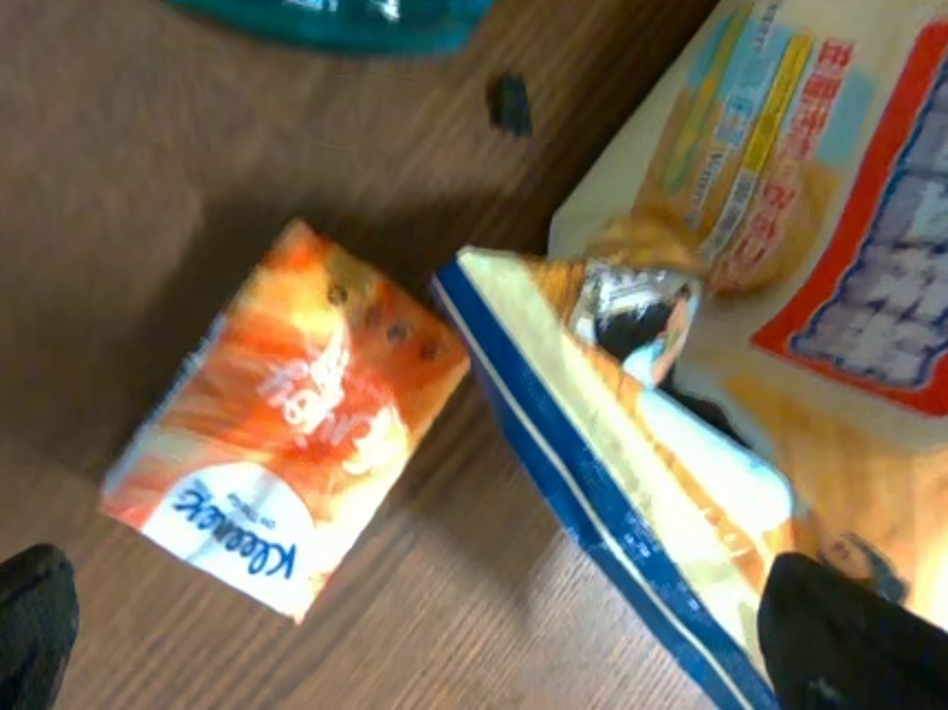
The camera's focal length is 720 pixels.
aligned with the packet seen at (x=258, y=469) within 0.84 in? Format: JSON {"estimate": false}
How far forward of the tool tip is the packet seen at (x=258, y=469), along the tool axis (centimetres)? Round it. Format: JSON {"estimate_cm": 5}
